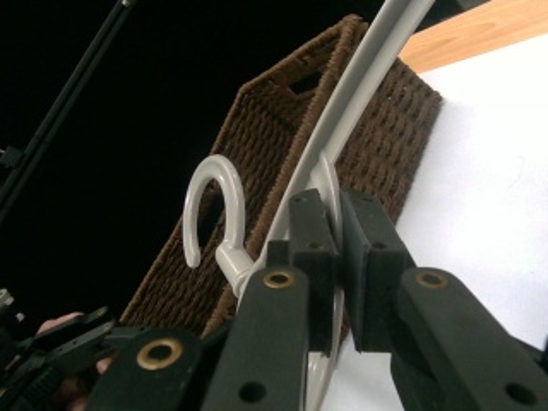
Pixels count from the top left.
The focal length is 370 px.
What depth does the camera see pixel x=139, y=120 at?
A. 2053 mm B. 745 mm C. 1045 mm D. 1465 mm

C.

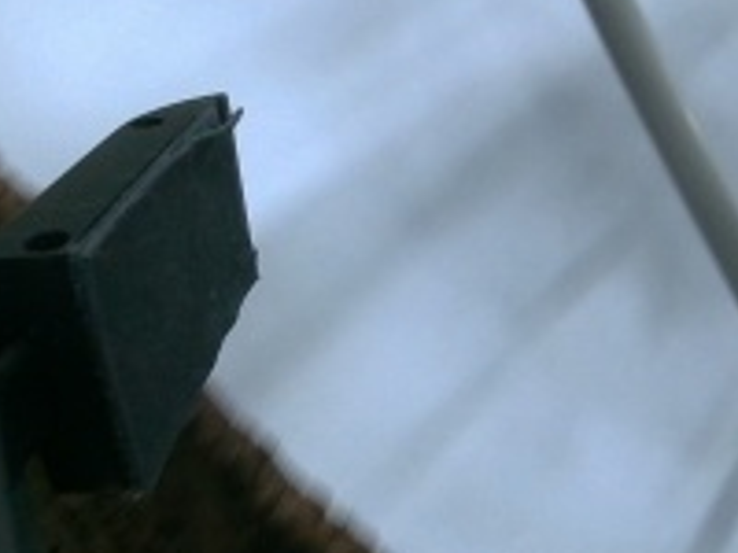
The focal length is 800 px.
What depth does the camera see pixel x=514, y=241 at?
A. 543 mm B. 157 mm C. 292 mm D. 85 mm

C.

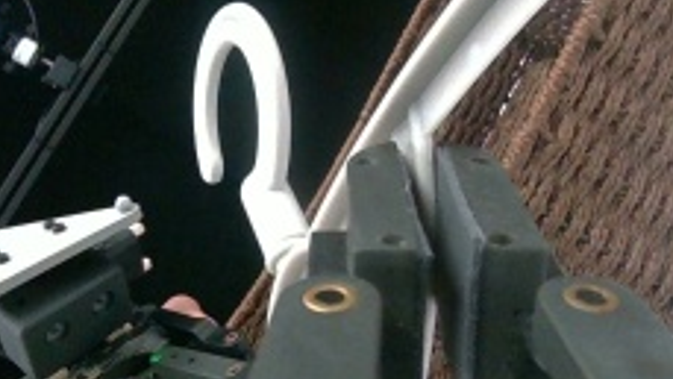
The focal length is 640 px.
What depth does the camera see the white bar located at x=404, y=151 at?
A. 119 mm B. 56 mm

A.

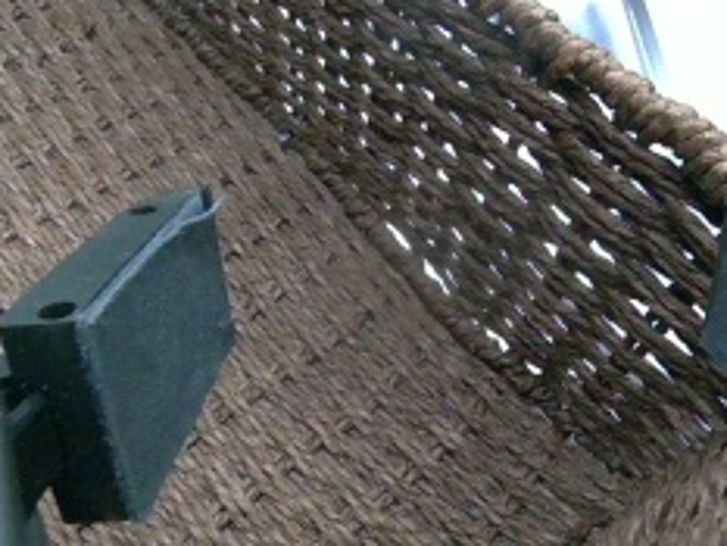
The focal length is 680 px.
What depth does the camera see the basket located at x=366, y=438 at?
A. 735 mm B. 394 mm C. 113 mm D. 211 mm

D.

